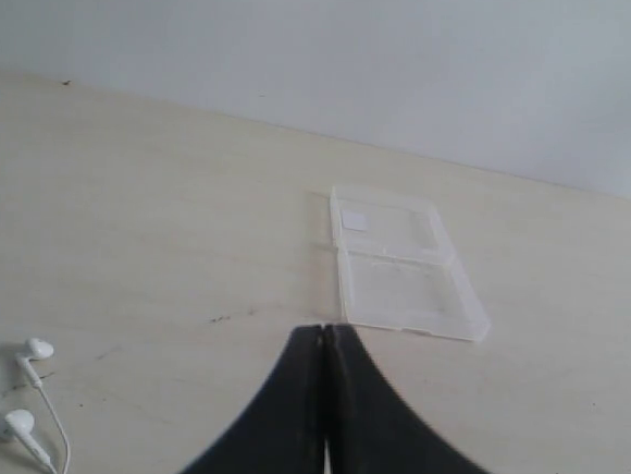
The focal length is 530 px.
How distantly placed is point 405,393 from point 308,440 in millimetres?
304

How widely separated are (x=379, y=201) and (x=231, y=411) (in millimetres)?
311

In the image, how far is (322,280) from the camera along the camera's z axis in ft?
1.44

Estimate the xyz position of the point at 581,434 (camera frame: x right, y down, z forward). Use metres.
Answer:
(0.180, 0.133, 0.369)

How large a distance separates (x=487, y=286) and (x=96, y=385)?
33.4 cm

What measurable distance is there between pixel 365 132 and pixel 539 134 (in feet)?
0.72

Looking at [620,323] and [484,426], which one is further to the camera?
[620,323]

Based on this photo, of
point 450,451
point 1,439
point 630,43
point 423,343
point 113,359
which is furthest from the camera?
point 630,43

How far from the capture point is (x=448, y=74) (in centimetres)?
63.2

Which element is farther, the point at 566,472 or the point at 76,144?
the point at 76,144

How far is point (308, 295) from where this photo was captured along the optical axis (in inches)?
16.59

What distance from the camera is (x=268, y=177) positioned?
1.841 feet

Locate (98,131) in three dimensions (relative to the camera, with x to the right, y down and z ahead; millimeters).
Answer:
(-226, -110, 559)

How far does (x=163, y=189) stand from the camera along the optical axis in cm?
49.8

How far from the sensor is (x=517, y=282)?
50.3 centimetres

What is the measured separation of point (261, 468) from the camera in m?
0.07

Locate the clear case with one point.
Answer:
[400, 264]

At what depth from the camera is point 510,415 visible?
36.7 centimetres
